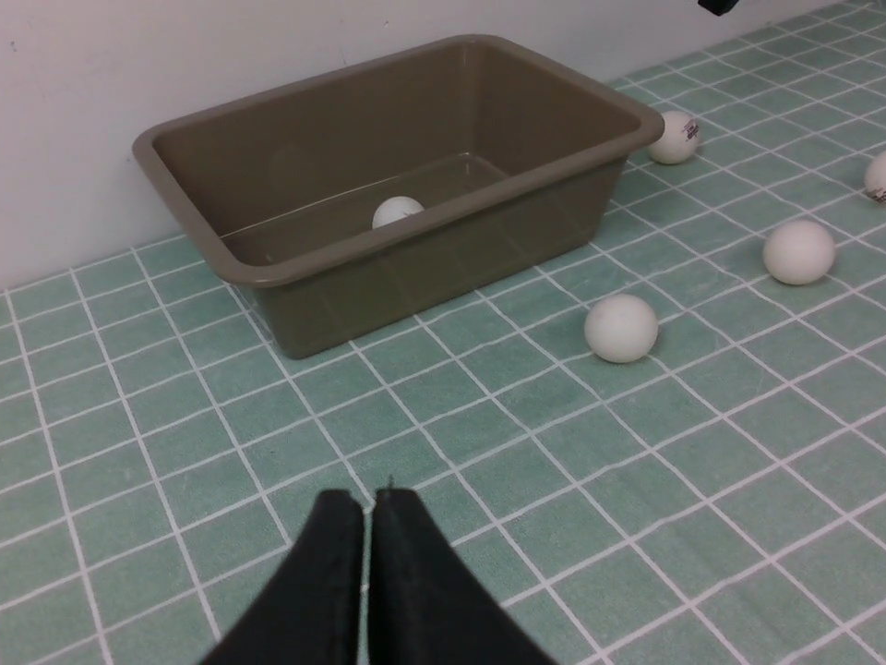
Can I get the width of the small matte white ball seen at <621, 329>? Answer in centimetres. About 4.0 centimetres.
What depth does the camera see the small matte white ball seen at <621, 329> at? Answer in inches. About 18.7 inches.
